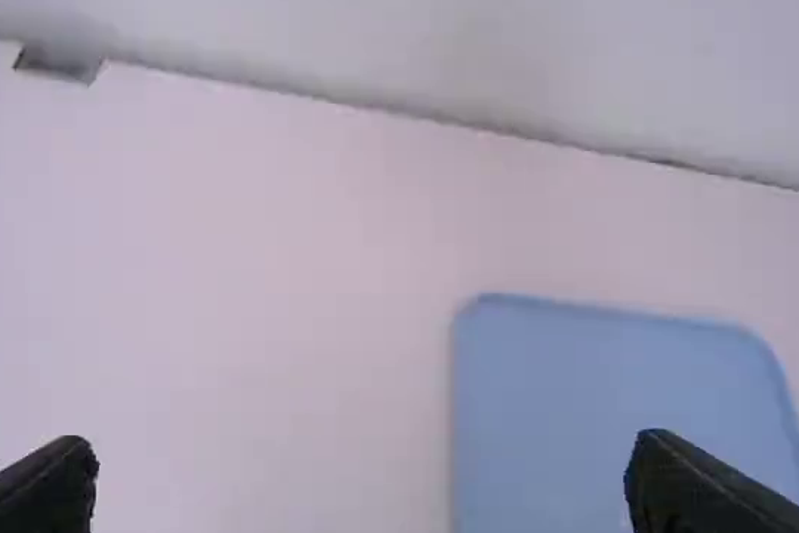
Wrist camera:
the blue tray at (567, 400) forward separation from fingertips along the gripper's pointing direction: 264 millimetres
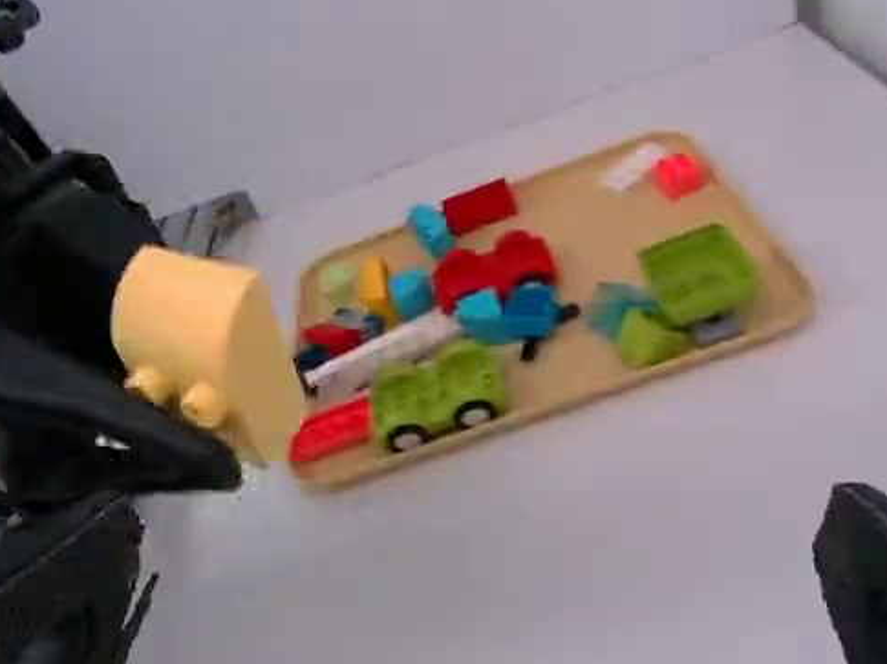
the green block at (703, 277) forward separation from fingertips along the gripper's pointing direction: 352 millimetres
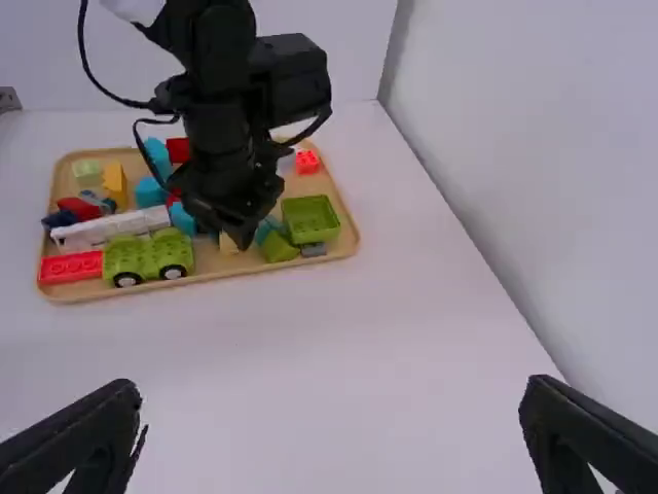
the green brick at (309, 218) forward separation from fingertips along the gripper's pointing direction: 409 millimetres
